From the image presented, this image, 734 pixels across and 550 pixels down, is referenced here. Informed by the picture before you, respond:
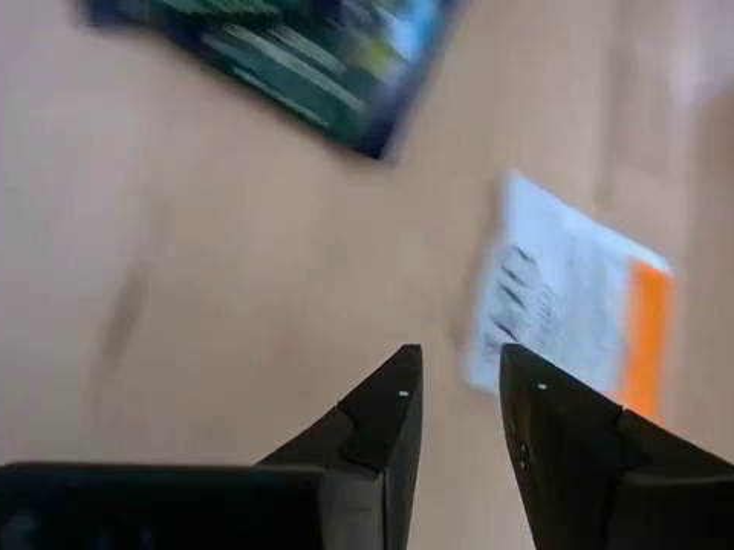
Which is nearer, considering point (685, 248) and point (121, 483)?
point (121, 483)

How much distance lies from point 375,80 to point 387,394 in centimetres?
10.1

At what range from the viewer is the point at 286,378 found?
5.17 inches

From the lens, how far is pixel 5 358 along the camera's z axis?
0.112 meters

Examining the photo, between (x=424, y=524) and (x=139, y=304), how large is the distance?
98 millimetres

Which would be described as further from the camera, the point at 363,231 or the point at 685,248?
the point at 685,248

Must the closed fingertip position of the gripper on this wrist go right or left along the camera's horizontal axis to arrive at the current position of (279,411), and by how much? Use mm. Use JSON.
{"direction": "left", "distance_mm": 40}

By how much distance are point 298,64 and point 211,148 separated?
0.109 feet

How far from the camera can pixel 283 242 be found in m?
0.134

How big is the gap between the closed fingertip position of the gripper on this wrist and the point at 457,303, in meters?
0.044

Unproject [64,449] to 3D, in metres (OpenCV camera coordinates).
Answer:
(-0.067, 0.039, 0.114)

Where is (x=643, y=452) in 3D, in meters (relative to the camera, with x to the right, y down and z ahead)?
(0.034, 0.022, 0.058)

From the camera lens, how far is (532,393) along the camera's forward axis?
77 mm

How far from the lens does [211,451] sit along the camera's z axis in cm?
12.4

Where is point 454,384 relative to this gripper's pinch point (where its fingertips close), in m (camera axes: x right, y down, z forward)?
(0.009, 0.013, 0.039)

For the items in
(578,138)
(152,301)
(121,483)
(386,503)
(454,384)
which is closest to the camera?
(121,483)

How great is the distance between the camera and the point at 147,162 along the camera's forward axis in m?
0.125

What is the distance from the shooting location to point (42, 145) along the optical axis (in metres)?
0.118

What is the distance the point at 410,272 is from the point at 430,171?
0.032 meters

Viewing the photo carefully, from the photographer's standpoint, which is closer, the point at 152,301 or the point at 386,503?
the point at 386,503

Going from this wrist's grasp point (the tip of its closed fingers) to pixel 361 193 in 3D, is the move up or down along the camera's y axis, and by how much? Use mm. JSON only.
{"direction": "up", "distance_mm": 44}

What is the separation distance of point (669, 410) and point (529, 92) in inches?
4.99

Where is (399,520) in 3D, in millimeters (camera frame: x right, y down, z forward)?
(5, 40, 80)

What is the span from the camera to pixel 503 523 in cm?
14.9

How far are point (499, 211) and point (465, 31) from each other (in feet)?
0.196

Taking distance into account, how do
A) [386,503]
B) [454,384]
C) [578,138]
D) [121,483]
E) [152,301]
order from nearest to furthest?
[121,483] → [386,503] → [152,301] → [454,384] → [578,138]

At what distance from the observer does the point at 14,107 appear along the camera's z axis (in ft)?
0.383
